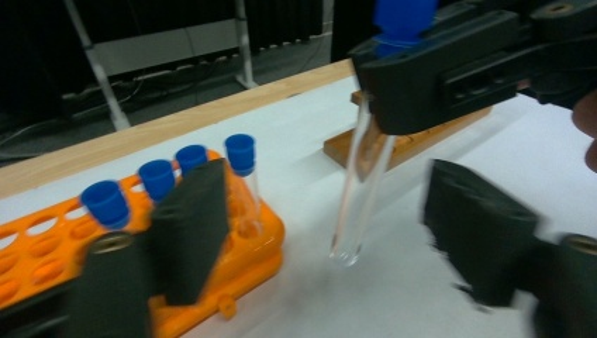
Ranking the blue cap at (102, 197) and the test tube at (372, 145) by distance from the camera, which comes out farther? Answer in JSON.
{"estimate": "blue cap"}
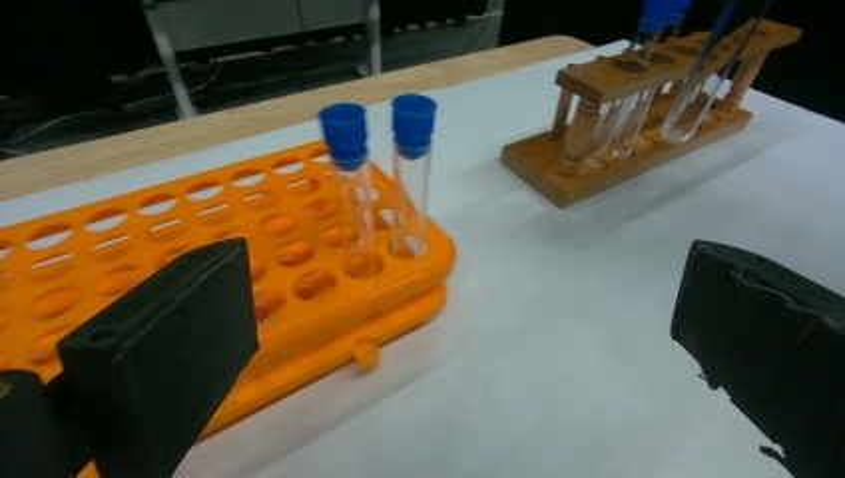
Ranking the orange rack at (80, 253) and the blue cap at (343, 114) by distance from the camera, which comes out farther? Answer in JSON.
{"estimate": "orange rack"}
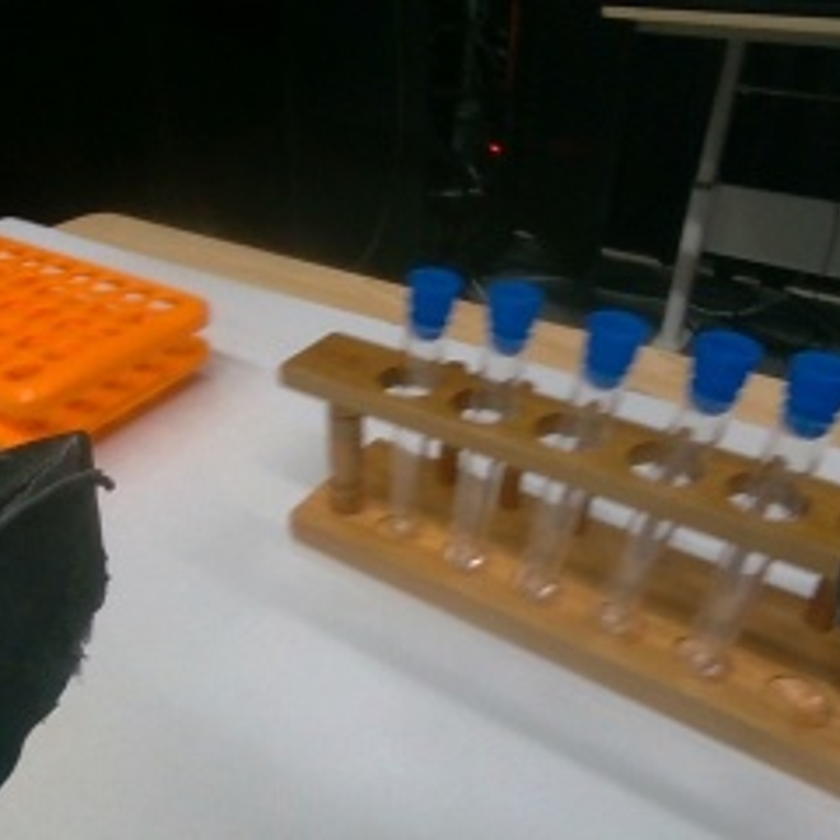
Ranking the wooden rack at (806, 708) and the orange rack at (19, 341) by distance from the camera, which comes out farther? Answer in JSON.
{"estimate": "orange rack"}
